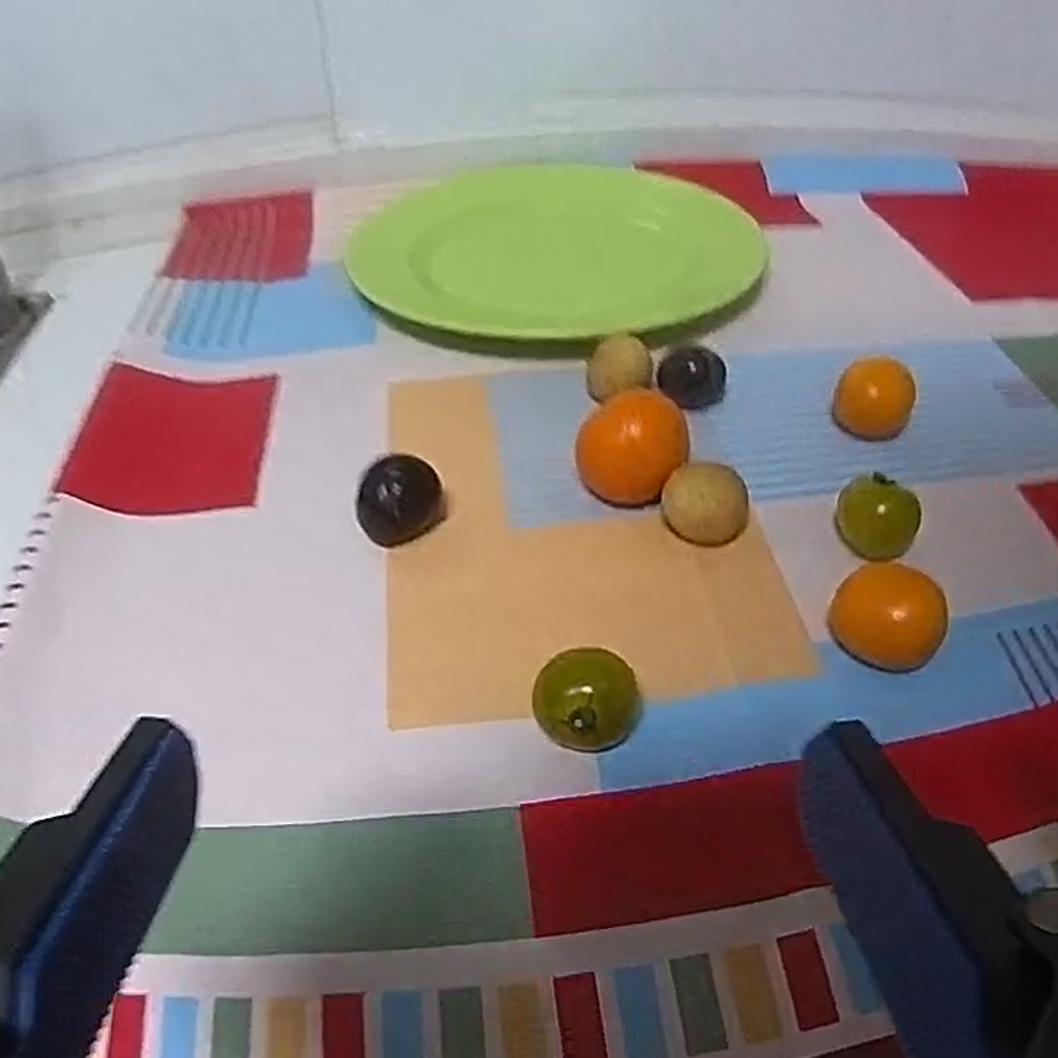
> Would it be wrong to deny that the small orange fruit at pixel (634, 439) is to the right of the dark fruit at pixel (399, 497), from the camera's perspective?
yes
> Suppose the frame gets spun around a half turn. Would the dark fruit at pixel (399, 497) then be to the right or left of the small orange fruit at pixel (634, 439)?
right
